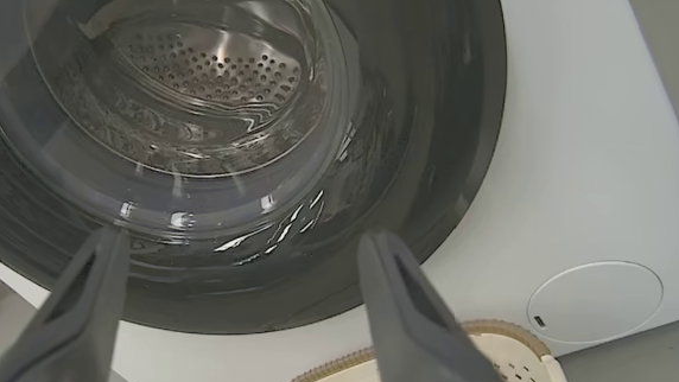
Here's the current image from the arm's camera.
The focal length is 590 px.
Input: What's farther from the viewpoint: the door located at (442, 56) or the surface at (317, 330)?
Output: The more distant is the surface at (317, 330).
Input: What's farther from the viewpoint: the surface at (359, 10) or the surface at (318, 57)?
Output: The more distant is the surface at (318, 57).
Input: What's farther from the viewpoint: the surface at (330, 48) or the surface at (486, 210)?
Output: The more distant is the surface at (486, 210).
Input: What's farther from the viewpoint: the surface at (551, 55) or the surface at (82, 128)?
Output: The more distant is the surface at (82, 128).
